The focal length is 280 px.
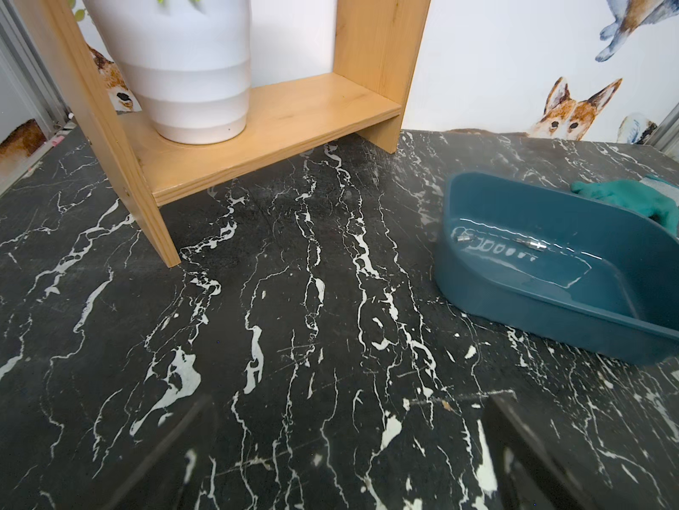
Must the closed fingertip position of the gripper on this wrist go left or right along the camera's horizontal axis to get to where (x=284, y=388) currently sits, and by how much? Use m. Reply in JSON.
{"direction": "left", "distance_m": 0.046}

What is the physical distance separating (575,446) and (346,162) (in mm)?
387

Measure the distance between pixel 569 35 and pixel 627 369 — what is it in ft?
1.729

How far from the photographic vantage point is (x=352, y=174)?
0.417m

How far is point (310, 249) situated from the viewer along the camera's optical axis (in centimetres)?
31.4

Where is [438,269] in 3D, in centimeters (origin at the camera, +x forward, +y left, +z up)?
(27.9, -9.8, -1.3)

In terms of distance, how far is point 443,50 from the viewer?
1.555ft

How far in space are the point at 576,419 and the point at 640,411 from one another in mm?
63

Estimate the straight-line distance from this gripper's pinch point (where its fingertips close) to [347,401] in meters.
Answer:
0.135

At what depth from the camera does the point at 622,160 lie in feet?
1.751

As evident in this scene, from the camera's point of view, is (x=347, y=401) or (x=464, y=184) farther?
(x=464, y=184)

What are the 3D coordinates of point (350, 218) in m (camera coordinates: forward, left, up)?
(0.354, -0.014, 0.043)

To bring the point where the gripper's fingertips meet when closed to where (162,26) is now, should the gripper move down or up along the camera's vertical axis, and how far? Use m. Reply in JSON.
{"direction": "up", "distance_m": 0.199}

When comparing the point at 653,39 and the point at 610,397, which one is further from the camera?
the point at 653,39

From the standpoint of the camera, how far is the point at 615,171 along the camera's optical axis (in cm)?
49.9

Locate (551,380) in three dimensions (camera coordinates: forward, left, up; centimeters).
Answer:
(24.1, -18.4, -10.1)

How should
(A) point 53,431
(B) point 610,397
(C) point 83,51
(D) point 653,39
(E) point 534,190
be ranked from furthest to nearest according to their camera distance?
1. (D) point 653,39
2. (E) point 534,190
3. (B) point 610,397
4. (A) point 53,431
5. (C) point 83,51

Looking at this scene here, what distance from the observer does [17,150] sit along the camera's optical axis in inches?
16.91

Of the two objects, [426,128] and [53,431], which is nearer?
[53,431]

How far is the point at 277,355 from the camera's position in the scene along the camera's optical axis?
0.777 feet

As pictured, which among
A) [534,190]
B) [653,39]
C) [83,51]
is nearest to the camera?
[83,51]

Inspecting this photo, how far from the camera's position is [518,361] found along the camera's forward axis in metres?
0.250

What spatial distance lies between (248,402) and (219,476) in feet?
0.138

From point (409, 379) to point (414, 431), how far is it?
35 millimetres

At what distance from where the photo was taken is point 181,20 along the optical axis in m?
0.203

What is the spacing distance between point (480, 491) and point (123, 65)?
1.291 feet

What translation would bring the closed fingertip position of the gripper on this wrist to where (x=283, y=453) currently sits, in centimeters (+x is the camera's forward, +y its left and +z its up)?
(9.9, 4.1, -7.6)
